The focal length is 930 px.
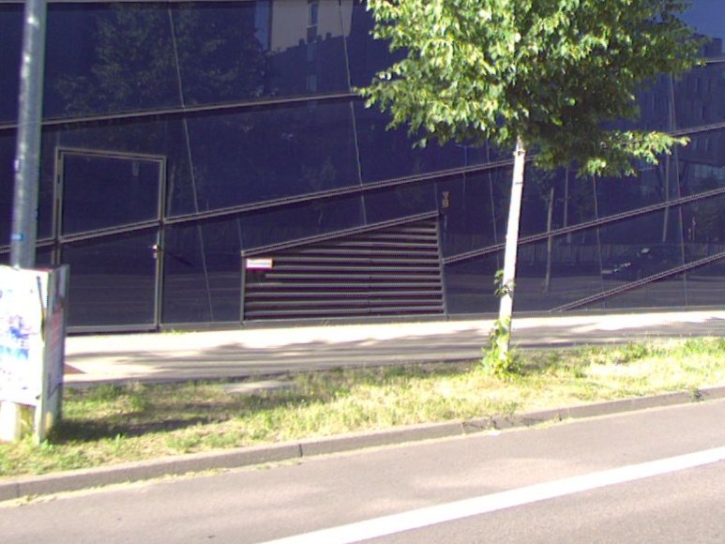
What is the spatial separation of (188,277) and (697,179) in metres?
11.5

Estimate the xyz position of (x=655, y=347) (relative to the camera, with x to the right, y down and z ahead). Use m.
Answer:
(4.01, 0.99, 12.58)

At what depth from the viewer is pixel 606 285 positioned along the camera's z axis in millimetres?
17423

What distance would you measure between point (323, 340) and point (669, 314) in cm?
844

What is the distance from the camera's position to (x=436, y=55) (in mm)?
9490

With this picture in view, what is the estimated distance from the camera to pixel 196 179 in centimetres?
1225

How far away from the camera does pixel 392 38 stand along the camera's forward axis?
10186 mm

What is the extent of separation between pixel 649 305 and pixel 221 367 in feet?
37.1

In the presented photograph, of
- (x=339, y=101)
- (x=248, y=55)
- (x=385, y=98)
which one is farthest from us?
(x=339, y=101)

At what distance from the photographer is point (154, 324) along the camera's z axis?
12.0 meters

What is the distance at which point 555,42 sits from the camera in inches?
366

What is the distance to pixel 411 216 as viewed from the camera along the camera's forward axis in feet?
47.2

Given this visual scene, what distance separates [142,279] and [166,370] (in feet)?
9.57

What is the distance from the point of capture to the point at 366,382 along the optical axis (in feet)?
30.2

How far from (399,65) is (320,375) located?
146 inches

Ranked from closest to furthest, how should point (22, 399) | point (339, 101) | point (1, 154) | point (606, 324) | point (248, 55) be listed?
point (22, 399) → point (1, 154) → point (248, 55) → point (339, 101) → point (606, 324)

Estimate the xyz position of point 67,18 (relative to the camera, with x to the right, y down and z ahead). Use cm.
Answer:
(-349, -291, 1120)

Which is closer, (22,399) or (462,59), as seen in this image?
(22,399)

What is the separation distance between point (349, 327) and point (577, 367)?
12.4 feet

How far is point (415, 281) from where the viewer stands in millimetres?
14673

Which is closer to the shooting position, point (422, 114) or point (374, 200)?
point (422, 114)

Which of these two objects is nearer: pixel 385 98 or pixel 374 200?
pixel 385 98

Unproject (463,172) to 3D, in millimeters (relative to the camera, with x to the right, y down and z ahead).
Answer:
(1671, -1574, 15061)
